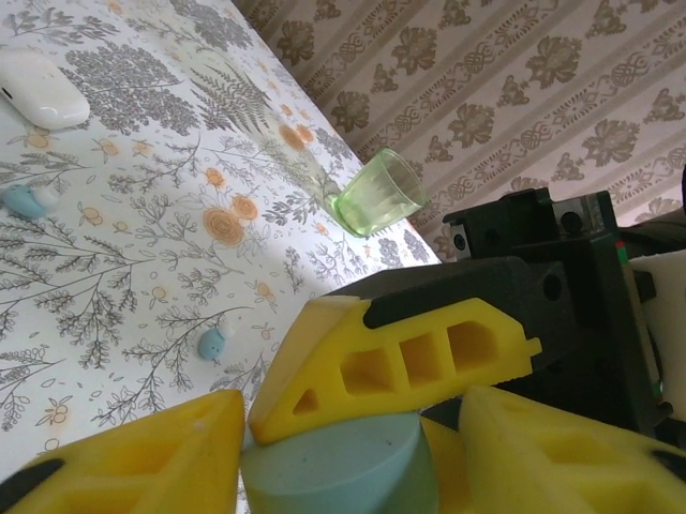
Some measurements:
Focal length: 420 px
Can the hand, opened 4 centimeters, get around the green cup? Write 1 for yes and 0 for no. 0
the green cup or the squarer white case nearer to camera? The squarer white case.
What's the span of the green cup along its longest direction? 11.2 centimeters.
